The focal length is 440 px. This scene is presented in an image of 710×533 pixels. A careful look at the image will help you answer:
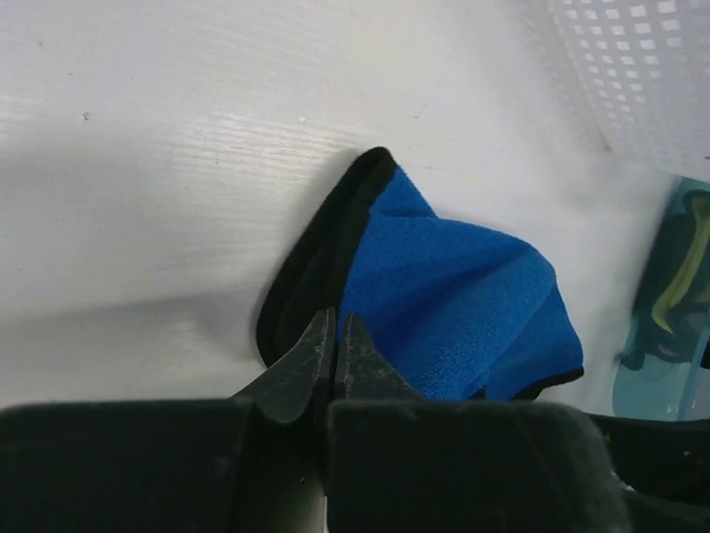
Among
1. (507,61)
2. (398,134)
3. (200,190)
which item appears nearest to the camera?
(200,190)

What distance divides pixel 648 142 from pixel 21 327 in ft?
1.214

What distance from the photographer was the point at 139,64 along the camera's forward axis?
14.7cm

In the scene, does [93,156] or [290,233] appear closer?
[93,156]

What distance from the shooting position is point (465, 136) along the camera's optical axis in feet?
0.809

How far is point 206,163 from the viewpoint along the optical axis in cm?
16.7

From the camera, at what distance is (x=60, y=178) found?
140 millimetres

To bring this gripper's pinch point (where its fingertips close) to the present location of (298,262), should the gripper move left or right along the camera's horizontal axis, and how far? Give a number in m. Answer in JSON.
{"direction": "left", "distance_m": 0.021}

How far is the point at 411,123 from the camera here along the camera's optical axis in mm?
222

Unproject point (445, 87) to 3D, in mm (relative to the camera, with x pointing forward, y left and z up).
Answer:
(231, -47, 99)

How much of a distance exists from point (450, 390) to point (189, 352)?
0.113 meters

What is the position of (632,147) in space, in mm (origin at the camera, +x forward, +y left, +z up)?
(317, -203, 93)

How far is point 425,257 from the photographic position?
0.733ft

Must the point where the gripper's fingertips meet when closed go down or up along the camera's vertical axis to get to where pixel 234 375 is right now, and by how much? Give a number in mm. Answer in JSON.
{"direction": "down", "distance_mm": 29}

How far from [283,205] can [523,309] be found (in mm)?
145

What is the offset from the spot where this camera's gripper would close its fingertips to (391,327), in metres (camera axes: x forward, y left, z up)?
(0.067, -0.022, -0.011)

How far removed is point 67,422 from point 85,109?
0.143 metres

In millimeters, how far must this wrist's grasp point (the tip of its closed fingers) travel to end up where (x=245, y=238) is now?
61

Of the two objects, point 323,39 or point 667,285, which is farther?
point 667,285

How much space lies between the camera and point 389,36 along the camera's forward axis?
0.204m

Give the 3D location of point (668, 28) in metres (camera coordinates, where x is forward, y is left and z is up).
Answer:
(0.220, -0.159, 0.125)

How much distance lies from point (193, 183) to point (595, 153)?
12.01 inches

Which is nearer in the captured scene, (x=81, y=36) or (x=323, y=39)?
(x=81, y=36)

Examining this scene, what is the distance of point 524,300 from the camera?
0.800 ft

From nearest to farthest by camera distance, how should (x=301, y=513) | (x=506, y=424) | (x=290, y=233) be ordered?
(x=506, y=424) < (x=301, y=513) < (x=290, y=233)

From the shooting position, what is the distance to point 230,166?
17.2cm

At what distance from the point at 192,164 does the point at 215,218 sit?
22mm
